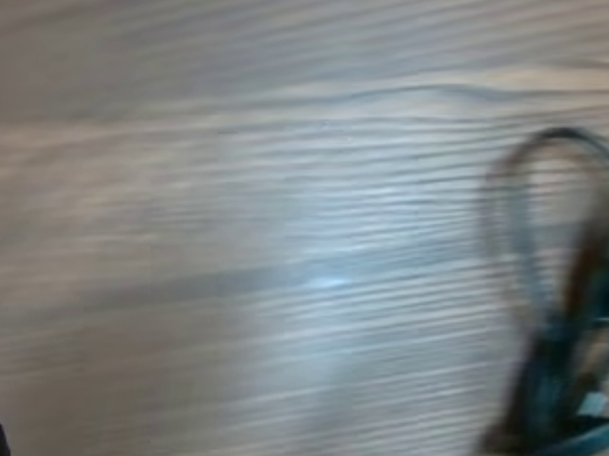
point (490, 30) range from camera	29.7 centimeters
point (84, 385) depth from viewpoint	26.6 centimeters
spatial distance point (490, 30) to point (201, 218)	15.1 centimeters
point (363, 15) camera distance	29.3 centimeters
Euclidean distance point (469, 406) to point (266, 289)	9.7 centimeters
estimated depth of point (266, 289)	27.6 centimeters
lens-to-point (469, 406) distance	27.7 centimeters
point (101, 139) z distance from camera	27.7 centimeters
